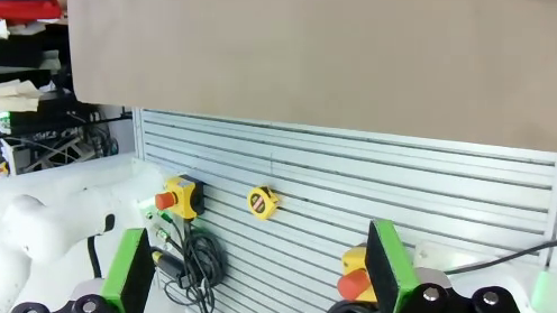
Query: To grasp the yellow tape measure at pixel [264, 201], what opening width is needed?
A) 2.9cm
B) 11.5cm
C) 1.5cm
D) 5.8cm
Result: D
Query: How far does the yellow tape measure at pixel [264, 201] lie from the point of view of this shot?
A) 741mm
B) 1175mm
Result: A
